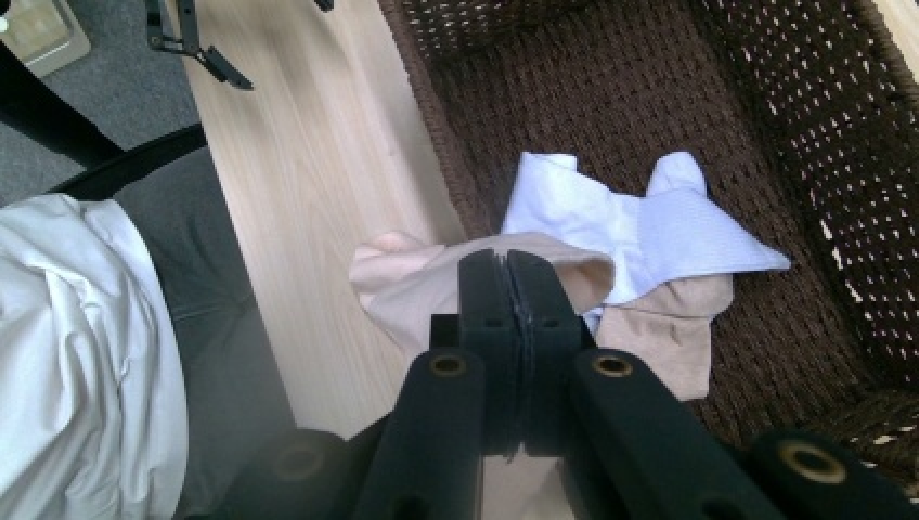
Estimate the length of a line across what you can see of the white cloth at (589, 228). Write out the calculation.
Real size ≈ 17.0 cm
Edge pixels: (503, 228), (742, 228)
Apparent size = 742 - 503 = 239 px
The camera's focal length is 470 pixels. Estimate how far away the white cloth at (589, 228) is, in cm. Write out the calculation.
Distance from the camera = focal length × real size / apparent size = 470 × 17.0 / 239 = 33.4 cm
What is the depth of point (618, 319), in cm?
34.7
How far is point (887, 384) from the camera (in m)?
0.343
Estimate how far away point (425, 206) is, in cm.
39.2
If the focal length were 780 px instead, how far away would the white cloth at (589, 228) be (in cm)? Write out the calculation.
Distance from the camera = focal length × real size / apparent size = 780 × 17.0 / 239 = 55.5 cm
